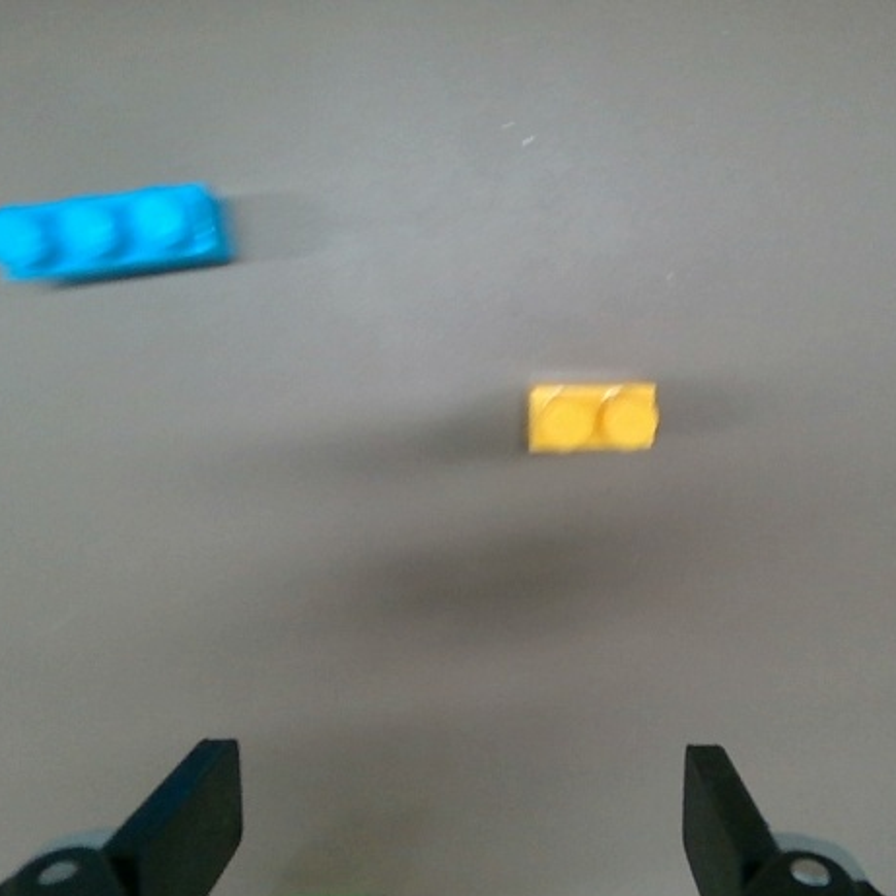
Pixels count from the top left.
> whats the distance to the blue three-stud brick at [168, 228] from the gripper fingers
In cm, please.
27.9
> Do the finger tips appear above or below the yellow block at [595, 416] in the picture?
below
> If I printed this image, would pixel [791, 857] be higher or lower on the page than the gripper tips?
lower
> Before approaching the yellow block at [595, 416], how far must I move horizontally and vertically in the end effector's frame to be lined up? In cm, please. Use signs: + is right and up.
5.1, 7.2
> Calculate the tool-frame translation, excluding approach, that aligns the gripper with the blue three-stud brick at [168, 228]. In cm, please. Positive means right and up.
-14.3, 15.6
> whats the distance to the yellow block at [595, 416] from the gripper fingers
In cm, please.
23.3
